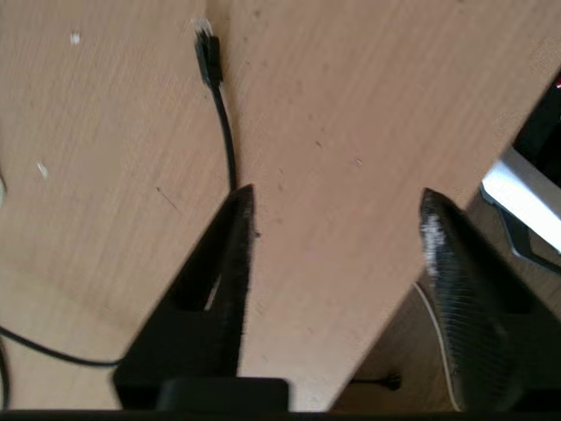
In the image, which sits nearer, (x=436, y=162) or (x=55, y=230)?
(x=436, y=162)

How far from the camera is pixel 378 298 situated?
0.790ft

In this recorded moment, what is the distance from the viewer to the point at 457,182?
21.4 cm

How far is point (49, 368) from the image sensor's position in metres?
0.36

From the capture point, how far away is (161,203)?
0.29 metres

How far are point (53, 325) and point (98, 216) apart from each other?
0.397ft

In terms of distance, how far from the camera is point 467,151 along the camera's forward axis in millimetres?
209

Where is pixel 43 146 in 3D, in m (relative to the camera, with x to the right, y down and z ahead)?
(-0.195, -0.053, 0.325)

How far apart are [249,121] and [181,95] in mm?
55

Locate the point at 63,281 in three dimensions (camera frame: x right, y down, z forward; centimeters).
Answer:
(-18.9, 6.2, 34.1)

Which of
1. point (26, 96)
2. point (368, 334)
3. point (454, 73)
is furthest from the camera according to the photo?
point (26, 96)

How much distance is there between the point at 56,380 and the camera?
359 millimetres

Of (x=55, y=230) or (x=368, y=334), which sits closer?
(x=368, y=334)

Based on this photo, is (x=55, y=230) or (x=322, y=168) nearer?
(x=322, y=168)

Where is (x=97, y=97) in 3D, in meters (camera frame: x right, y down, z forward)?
(-0.139, -0.086, 0.298)

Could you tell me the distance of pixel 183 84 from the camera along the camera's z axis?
0.27m

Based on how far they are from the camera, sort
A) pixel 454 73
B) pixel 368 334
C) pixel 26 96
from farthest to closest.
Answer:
pixel 26 96 > pixel 368 334 > pixel 454 73

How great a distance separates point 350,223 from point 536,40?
14.2 centimetres

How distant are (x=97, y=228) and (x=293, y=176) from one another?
17.6 cm

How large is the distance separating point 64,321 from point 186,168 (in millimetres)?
192

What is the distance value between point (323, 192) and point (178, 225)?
0.12 meters

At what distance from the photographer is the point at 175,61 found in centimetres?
26.8

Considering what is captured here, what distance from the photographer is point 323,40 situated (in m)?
0.23
